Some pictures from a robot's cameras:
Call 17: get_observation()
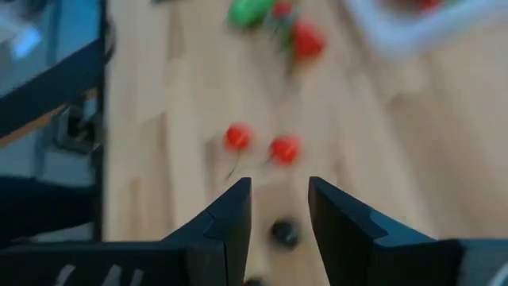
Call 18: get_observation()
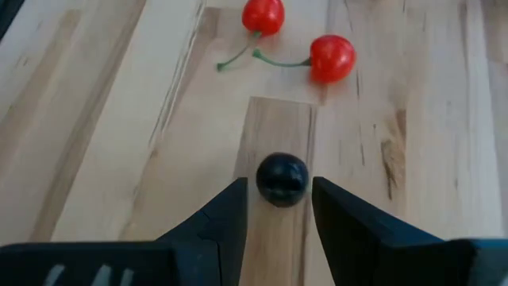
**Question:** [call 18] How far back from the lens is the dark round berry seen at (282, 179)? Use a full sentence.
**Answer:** From the look of it, the dark round berry seen at (282, 179) is 4.6 inches from the camera.

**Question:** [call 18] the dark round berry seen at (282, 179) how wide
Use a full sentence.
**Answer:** A grasp on the dark round berry seen at (282, 179) requires a jaw opening of about 0.9 inches.

